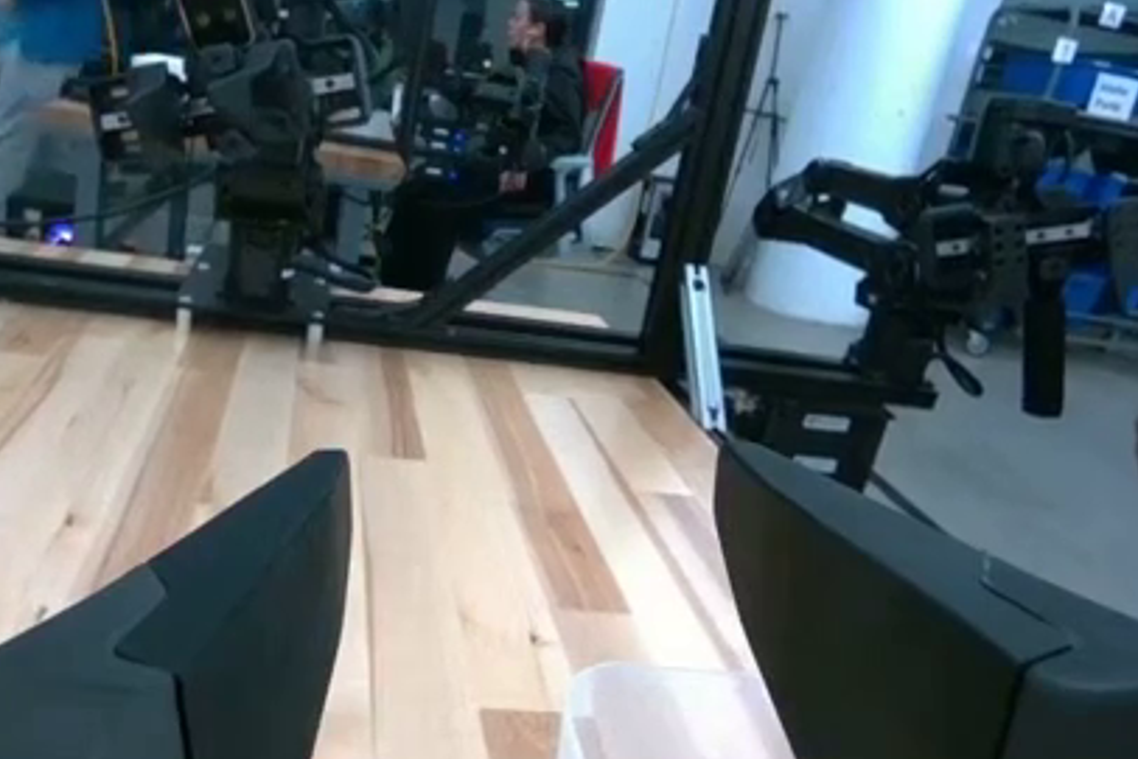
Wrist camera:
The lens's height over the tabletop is 26.1 cm.
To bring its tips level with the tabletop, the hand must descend 21.0 cm.
